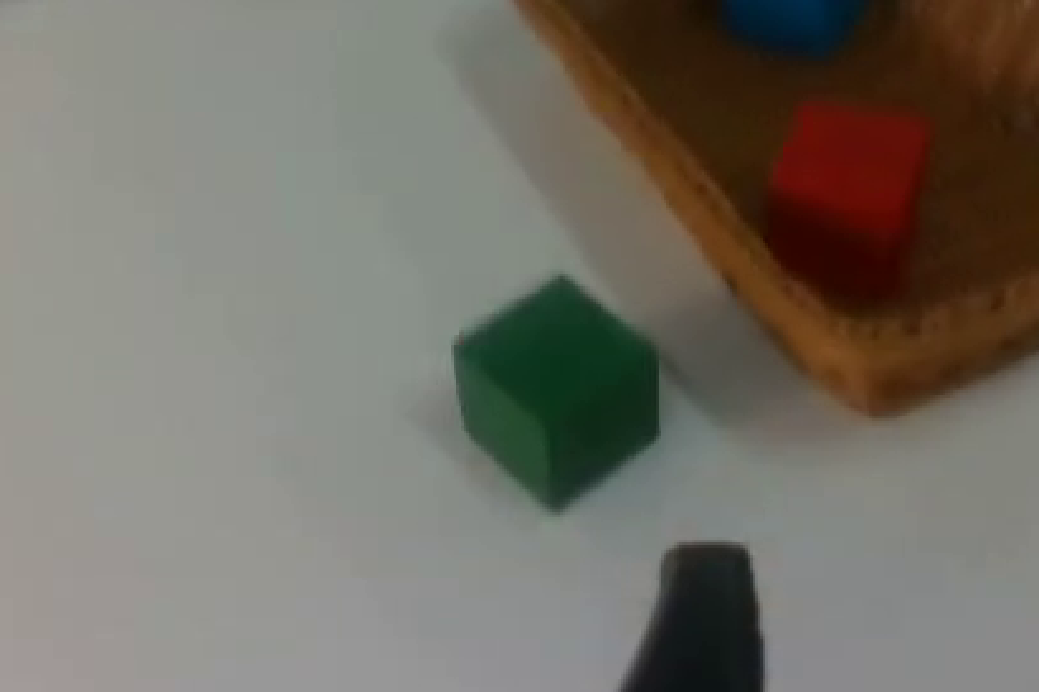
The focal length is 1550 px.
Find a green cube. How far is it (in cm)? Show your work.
Location: (551, 386)
Opposite edges: (480, 446), (634, 330)
Span in the image = sqrt((634 - 480)**2 + (446 - 330)**2) = 193 px
Real span ~ 6.8 cm
Depth = focal length * real span / span in the image = 1550 * 6.8 / 193 = 54.6 cm
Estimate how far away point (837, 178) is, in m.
0.55
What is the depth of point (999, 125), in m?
0.65
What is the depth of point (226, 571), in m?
0.50
